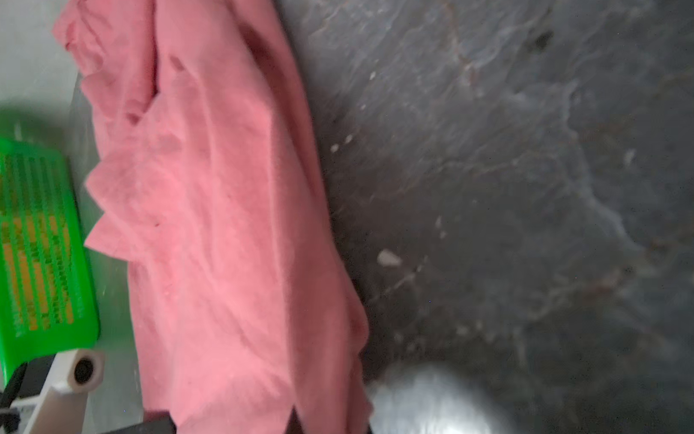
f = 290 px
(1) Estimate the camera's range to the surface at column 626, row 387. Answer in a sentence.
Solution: Seen from the camera, the surface at column 626, row 387 lies at a depth of 7 cm.
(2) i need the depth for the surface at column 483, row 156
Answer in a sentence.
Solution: The surface at column 483, row 156 appears at a camera distance of 9 cm.
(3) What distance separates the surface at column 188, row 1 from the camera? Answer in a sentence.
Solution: The surface at column 188, row 1 is at a depth of 14 cm.
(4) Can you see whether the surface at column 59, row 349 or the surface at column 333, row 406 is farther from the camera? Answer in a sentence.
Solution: Between the surface at column 59, row 349 and the surface at column 333, row 406, the greater distance from the camera belongs to the surface at column 59, row 349.
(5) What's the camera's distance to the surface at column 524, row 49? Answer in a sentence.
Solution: The surface at column 524, row 49 has a depth from the camera of 8 cm.
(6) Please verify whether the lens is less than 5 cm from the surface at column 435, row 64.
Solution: no
